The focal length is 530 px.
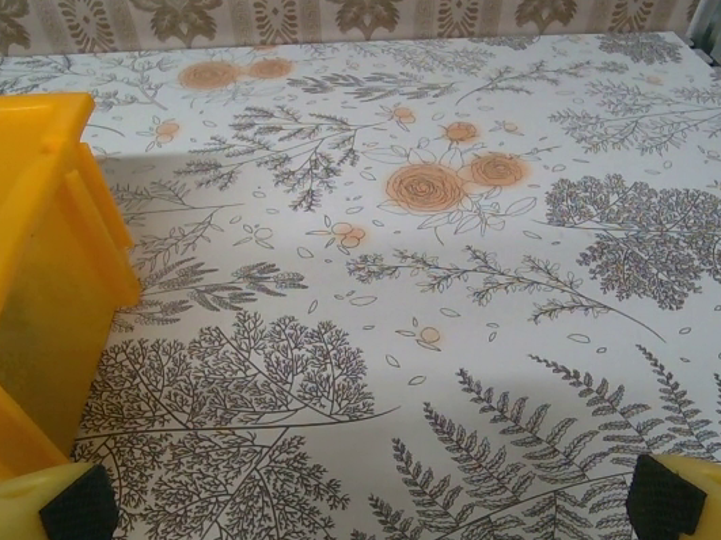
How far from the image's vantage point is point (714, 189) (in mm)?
269

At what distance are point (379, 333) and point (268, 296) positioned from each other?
0.166ft

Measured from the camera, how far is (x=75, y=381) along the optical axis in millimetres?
182

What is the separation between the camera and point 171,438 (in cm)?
18.2

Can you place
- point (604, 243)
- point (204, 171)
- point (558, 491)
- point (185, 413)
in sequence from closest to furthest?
point (558, 491)
point (185, 413)
point (604, 243)
point (204, 171)

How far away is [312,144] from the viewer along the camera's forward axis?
30.1 centimetres

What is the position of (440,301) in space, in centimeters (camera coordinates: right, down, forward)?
(3.4, 1.3, 22.2)

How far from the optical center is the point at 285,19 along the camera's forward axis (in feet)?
1.34

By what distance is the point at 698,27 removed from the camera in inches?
16.64

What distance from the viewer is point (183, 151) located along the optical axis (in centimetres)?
29.8

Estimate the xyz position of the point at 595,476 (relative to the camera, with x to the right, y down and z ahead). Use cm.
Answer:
(7.7, 6.8, 17.0)

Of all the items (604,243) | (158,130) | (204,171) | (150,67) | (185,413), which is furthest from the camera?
(150,67)

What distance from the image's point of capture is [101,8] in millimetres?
393

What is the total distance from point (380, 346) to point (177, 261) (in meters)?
0.10

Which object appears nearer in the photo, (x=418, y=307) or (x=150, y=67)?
(x=418, y=307)

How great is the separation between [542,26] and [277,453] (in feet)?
1.30

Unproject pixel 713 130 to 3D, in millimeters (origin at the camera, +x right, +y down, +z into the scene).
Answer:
(206, -81, 305)

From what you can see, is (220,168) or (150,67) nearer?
(220,168)

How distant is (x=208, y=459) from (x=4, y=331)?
74mm

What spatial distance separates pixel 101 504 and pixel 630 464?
0.16 m

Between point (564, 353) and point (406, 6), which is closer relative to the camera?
point (564, 353)

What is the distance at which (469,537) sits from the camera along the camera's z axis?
15.8 cm

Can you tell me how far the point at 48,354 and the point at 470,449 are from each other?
0.14m
